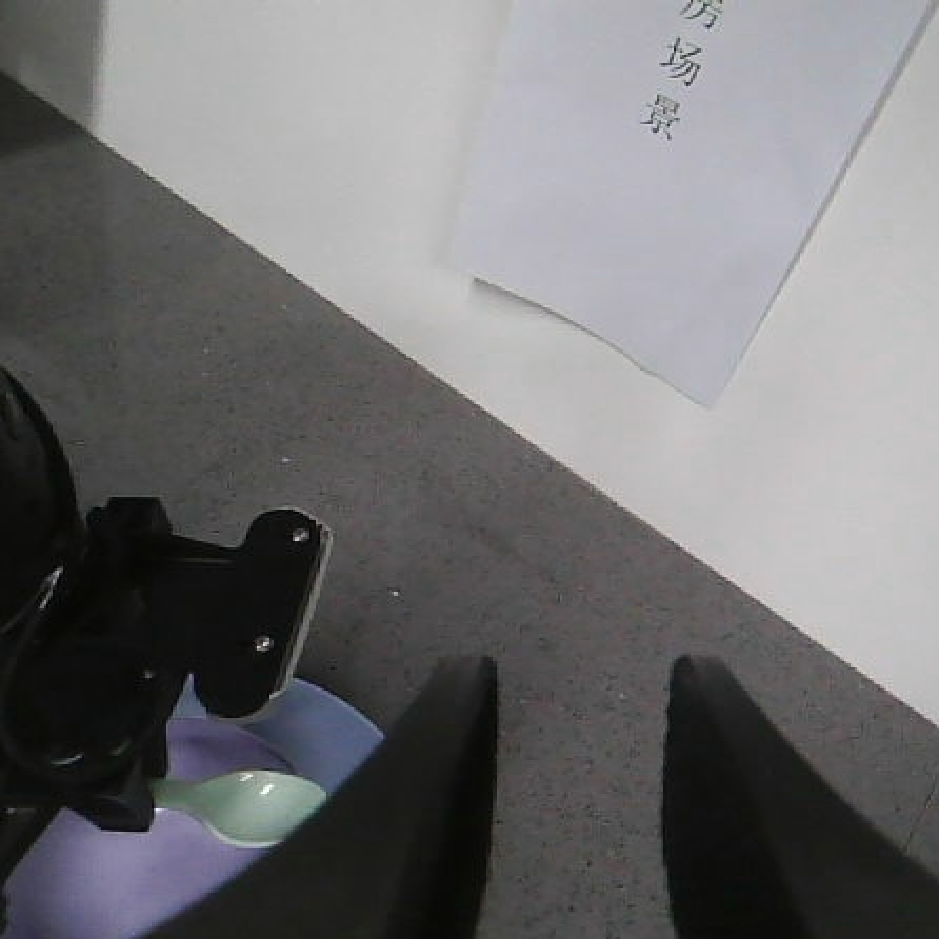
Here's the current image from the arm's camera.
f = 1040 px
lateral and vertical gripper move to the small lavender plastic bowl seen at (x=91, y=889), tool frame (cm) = left: 21.2 / down: 25.6
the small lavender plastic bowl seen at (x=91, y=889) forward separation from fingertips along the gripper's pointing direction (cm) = 25.8
